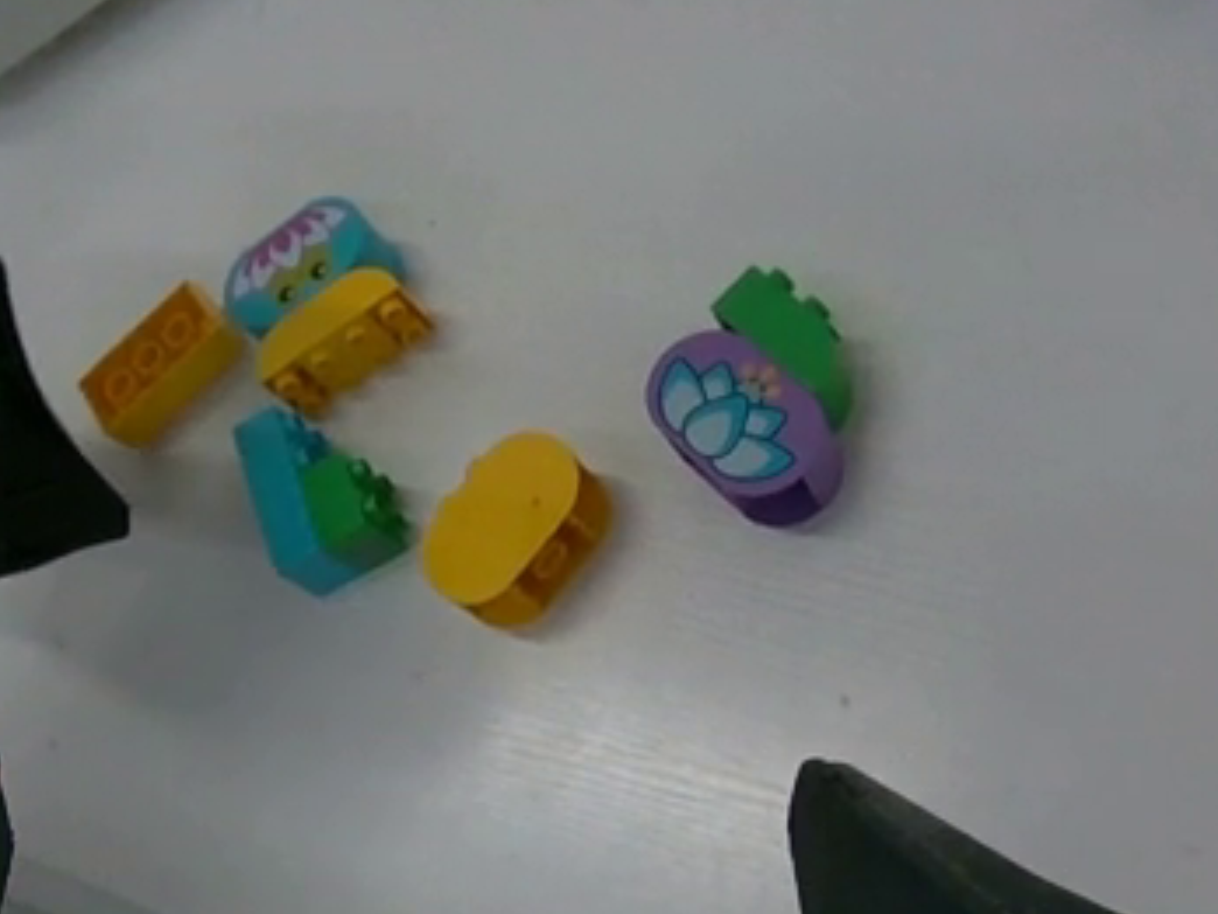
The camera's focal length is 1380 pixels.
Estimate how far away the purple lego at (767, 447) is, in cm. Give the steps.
Physical size ≈ 6.9 cm
Opposite edges: (669, 349), (825, 505)
Size in the image = √((825 - 669)² + (505 - 349)²) = 221 px
Distance from the camera = focal length · physical size / size in the image = 1380 · 6.9 / 221 = 43.1 cm
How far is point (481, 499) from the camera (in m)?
0.45
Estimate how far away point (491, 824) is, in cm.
45.1
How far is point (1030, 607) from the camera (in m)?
0.40
